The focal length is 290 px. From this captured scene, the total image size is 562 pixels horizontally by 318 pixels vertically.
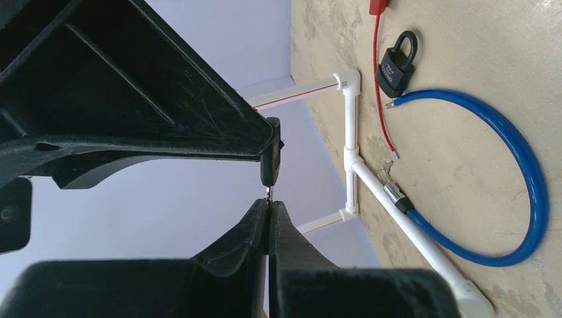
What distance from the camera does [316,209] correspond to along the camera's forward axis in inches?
32.44

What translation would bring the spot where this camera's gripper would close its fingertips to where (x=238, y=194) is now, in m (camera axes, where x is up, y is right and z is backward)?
(-0.074, -0.131, -0.705)

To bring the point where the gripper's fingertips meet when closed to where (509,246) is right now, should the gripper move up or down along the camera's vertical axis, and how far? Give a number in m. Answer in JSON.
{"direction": "down", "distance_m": 0.071}

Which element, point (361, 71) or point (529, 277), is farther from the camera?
point (361, 71)

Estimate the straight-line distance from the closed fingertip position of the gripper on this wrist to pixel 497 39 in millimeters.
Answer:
274

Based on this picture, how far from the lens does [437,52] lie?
1.109 feet

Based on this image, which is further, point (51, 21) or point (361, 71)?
point (361, 71)

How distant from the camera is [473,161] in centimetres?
33.3

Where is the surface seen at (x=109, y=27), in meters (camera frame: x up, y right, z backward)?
(0.049, -0.065, -0.104)

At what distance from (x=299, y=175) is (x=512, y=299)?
600 mm

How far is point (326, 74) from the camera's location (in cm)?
70.9

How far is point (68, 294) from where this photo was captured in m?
0.031

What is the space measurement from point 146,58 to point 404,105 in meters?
0.404

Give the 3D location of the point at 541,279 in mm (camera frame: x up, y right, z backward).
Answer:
(-123, 266, -293)

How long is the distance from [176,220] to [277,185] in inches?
12.24

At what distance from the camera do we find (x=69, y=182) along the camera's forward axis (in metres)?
0.148

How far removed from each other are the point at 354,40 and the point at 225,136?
49.2 cm

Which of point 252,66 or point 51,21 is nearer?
point 51,21

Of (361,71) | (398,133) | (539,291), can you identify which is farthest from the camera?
(361,71)

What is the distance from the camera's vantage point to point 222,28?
0.826 meters

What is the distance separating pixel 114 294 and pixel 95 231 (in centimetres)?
98.7

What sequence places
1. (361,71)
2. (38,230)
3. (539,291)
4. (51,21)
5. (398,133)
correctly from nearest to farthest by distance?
(51,21), (539,291), (398,133), (361,71), (38,230)

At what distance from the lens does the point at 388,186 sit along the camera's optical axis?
52.3 cm

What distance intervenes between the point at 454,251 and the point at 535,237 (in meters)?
0.137

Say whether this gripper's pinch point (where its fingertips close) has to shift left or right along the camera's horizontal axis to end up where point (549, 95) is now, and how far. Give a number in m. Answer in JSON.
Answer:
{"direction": "right", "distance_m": 0.229}

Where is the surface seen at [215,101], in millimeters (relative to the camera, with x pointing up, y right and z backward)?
(22, -26, -104)

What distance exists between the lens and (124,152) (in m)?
0.141
